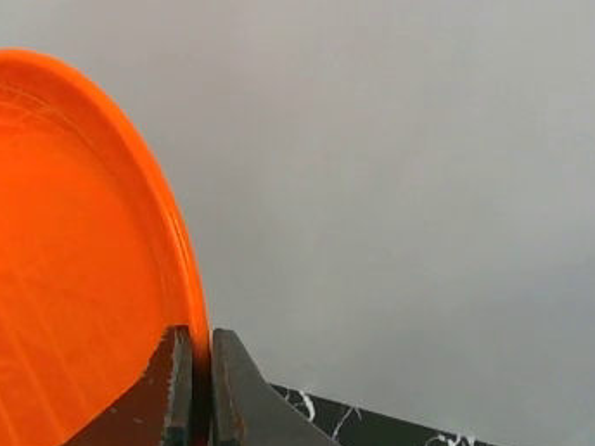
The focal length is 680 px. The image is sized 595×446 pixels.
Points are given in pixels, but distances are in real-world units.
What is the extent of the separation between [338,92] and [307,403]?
0.982 feet

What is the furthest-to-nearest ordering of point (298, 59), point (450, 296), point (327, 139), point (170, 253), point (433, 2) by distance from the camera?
point (450, 296), point (327, 139), point (298, 59), point (433, 2), point (170, 253)

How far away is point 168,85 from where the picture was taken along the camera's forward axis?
0.323m

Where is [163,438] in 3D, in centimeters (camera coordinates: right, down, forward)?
(-1.7, 2.7, 8.2)

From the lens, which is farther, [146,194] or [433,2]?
[433,2]

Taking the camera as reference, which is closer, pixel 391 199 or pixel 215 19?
pixel 215 19

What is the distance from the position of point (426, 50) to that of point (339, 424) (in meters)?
0.332

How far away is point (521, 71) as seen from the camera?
1.002 feet

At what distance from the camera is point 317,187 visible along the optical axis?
1.208ft

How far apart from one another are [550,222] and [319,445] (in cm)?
32.1

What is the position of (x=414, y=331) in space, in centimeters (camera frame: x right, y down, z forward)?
(7.7, 7.3, 46.5)

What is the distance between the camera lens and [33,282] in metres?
0.171

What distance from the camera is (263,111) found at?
0.332 meters

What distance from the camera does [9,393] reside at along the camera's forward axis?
175 millimetres

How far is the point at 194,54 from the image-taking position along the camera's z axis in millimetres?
308

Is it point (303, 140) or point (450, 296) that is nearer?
point (303, 140)

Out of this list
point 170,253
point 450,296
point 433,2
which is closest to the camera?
point 170,253

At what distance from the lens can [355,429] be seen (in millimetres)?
540

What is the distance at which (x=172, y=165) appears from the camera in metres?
0.363

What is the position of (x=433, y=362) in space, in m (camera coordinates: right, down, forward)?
(0.095, 0.099, 0.494)

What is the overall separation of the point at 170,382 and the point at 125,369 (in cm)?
5.4

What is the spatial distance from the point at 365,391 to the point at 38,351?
15.56 inches
